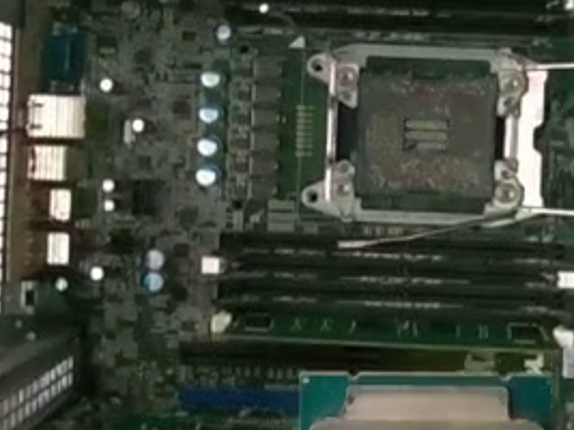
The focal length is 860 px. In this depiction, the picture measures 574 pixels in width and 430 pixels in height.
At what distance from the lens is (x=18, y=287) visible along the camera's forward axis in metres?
0.353

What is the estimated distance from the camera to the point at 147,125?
369 millimetres

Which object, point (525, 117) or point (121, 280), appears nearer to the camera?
point (525, 117)

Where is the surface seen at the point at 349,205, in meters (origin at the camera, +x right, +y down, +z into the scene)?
(0.027, -0.004, 0.363)

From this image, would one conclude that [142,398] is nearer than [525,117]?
No

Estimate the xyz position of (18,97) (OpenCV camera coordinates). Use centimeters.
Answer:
(-10.4, -4.6, 34.3)

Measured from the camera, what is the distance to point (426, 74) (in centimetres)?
35.7

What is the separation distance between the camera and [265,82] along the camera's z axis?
0.361 metres

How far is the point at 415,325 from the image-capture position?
0.364 metres

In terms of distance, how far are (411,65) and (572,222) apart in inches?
3.79

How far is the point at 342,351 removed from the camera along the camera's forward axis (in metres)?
0.362

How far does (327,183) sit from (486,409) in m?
0.213

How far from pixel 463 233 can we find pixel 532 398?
0.198m

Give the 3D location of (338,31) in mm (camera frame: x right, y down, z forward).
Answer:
(22, -78, 360)

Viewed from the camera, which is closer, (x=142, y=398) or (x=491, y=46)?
(x=491, y=46)

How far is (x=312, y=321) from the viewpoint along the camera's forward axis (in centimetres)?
36.8

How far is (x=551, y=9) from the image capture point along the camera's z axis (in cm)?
34.7

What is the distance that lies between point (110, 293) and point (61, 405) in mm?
49

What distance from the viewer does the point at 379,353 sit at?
0.363m

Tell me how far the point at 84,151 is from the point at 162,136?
1.27 inches

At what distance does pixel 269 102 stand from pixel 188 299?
91mm
